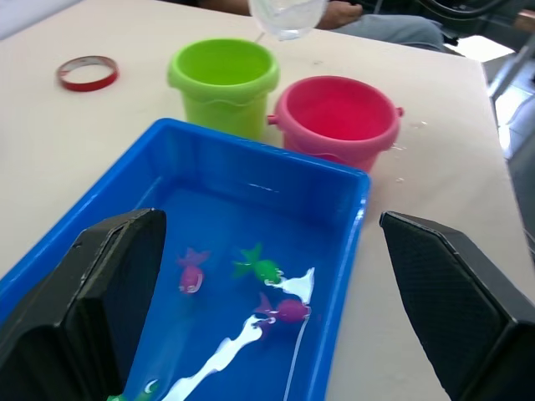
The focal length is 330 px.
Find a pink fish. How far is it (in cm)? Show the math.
Location: (192, 277)
Edge pixels: (184, 292), (194, 251)
Size in the image = √((194 - 184)² + (292 - 251)²) = 42 px
Real size ≈ 3.5 cm
Distance from the camera = focal length · real size / size in the image = 330 · 3.5 / 42 = 27.5 cm
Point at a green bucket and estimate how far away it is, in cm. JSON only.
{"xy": [226, 77], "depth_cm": 37.5}
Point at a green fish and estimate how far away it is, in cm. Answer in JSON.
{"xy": [266, 269], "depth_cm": 25.5}
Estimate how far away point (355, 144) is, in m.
0.261
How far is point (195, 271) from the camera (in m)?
0.256
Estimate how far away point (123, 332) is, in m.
0.066
